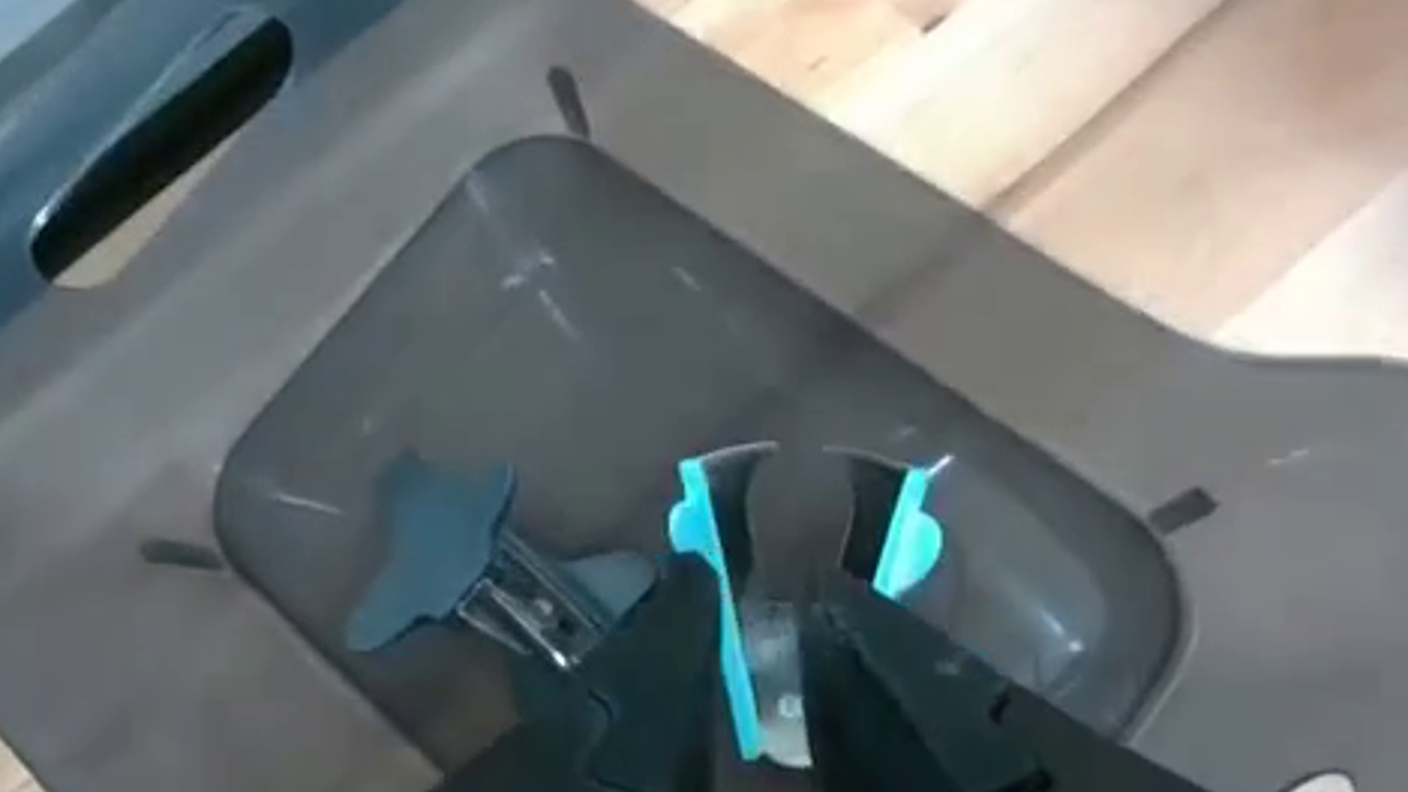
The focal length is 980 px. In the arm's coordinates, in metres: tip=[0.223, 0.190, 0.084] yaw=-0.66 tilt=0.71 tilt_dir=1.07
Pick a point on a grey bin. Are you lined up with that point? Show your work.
Grey bin: pixel (64, 394)
Going straight down, the gripper lands at: (785, 686)
Offset right in the image ≈ -0.179 m
Offset up in the image ≈ 0.074 m
Image right, in the arm's axes = (cos(yaw), sin(yaw)) = (cos(-0.66), sin(-0.66)) = (0.790, -0.613)
Image up, in the arm's axes = (-sin(yaw), cos(yaw)) = (0.613, 0.790)
Move = offset right × image right + offset up × image up = -0.179 × (0.790, -0.613) + 0.074 × (0.613, 0.790) = (-0.096, 0.168) m
Target = tip + move = (0.223, 0.190) + (-0.096, 0.168) = (0.127, 0.358) m
Length of the move = √((-0.096)² + 0.168²) = 0.193 m
Lined up (within 0.02 m)? 0.193 ≥ 0.02, so no
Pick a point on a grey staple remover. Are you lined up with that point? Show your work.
Grey staple remover: pixel (457, 565)
Going straight down, the gripper lands at: (785, 686)
Offset right in the image ≈ -0.069 m
Offset up in the image ≈ 0.025 m
Image right, in the arm's axes = (cos(yaw), sin(yaw)) = (cos(-0.66), sin(-0.66)) = (0.790, -0.613)
Image up, in the arm's axes = (-sin(yaw), cos(yaw)) = (0.613, 0.790)
Move = offset right × image right + offset up × image up = -0.069 × (0.790, -0.613) + 0.025 × (0.613, 0.790) = (-0.039, 0.062) m
Target = tip + move = (0.223, 0.190) + (-0.039, 0.062) = (0.184, 0.252) m
Length of the move = √((-0.039)² + 0.062²) = 0.073 m
Lined up (within 0.02 m)? 0.073 ≥ 0.02, so no
